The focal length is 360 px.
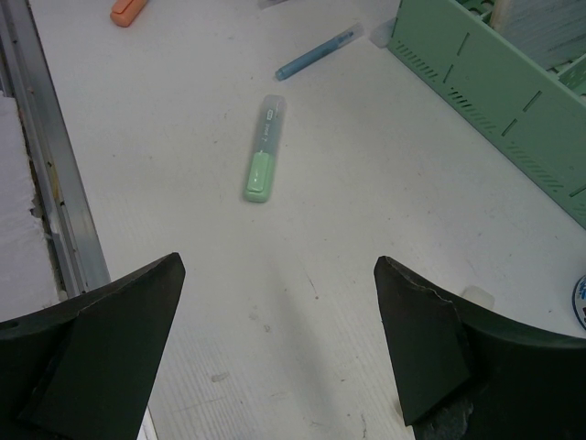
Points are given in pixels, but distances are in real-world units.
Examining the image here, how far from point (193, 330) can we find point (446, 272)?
21.9cm

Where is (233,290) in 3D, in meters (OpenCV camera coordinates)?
(-0.051, 0.055, 0.304)

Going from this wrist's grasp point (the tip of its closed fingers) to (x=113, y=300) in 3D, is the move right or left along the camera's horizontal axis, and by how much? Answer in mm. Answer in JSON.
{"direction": "left", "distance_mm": 42}

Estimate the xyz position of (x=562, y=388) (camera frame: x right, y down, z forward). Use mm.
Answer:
(39, 24, 52)

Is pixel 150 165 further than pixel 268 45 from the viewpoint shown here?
No

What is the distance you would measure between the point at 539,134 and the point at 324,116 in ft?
0.639

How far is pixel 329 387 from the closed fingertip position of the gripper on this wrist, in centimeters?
16.9

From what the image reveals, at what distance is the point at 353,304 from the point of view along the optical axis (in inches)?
11.76

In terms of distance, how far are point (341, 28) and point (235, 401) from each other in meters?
0.406

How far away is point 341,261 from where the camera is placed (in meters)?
0.313

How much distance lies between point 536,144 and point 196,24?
1.272 ft

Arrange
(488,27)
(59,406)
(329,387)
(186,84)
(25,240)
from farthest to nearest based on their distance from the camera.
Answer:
(186,84), (25,240), (488,27), (329,387), (59,406)

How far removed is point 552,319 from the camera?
292 mm

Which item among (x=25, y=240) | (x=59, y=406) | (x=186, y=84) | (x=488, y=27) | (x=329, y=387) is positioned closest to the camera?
(x=59, y=406)

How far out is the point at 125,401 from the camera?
0.103 meters

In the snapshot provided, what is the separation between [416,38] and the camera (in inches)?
14.24

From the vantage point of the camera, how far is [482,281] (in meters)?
0.304

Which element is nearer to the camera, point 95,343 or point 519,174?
point 95,343

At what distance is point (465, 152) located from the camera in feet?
1.158

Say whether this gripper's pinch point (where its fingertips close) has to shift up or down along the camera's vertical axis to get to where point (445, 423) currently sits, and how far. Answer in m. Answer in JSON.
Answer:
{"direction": "down", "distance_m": 0.030}

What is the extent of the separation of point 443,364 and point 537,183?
1.071 ft

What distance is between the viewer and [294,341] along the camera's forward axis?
28.8 centimetres

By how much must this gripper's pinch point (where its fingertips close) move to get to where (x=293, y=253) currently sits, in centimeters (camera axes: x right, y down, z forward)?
(0.6, 0.8, 16.7)

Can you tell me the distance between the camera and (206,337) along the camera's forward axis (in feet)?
0.952

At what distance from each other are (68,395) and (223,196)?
270 millimetres

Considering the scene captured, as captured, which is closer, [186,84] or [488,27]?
[488,27]

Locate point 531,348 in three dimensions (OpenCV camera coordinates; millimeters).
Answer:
(37, 19, 55)
